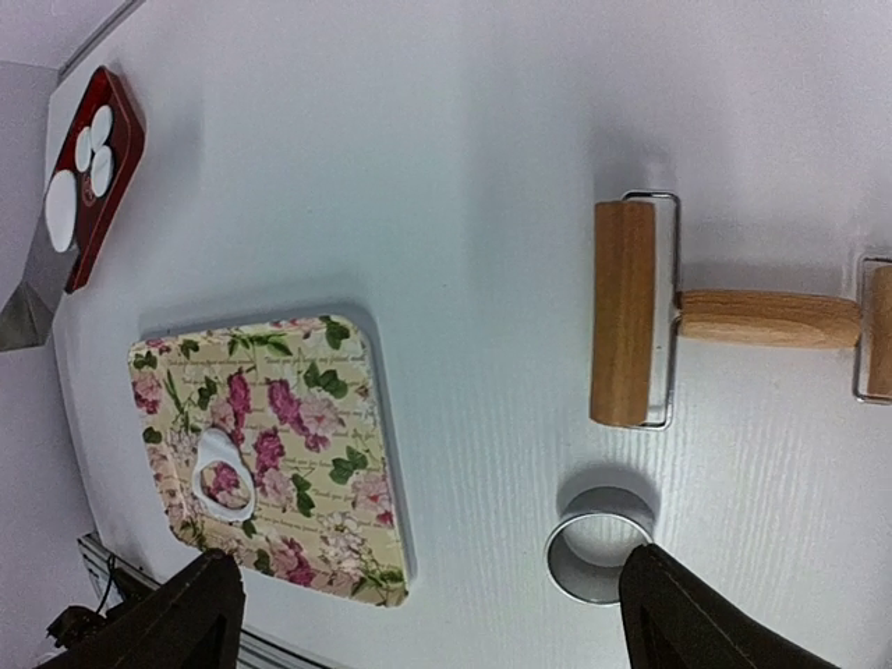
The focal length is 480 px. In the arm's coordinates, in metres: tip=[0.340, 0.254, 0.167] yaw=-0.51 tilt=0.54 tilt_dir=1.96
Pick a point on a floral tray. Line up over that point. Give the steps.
Floral tray: pixel (265, 438)
Where the gripper would land: (575, 391)
Gap right in the image ≈ -0.225 m
Gap up in the image ≈ -0.061 m
Image right, in the arm's axes = (cos(yaw), sin(yaw)) = (cos(-0.51), sin(-0.51)) = (0.873, -0.488)
Image up, in the arm's axes = (-sin(yaw), cos(yaw)) = (0.488, 0.873)
Move = gap right * image right + gap up * image up = -0.225 * (0.873, -0.488) + (-0.061) * (0.488, 0.873) = (-0.226, 0.057) m
Goal = tip + move = (0.340, 0.254) + (-0.226, 0.057) = (0.114, 0.311) m
Length of the move = sqrt((-0.226)^2 + 0.057^2) = 0.233 m
Lined up before the move (within 0.02 m)? 0.233 >= 0.02, so no
